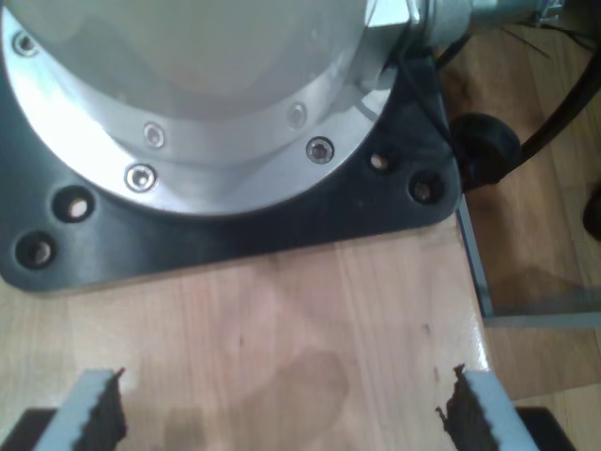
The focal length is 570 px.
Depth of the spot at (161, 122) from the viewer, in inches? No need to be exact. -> 4in
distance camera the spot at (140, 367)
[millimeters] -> 176mm
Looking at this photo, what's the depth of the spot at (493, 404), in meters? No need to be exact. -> 0.11m
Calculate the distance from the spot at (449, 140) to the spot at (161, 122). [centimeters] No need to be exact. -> 11cm
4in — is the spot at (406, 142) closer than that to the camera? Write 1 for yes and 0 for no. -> 0
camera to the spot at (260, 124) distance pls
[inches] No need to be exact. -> 5in
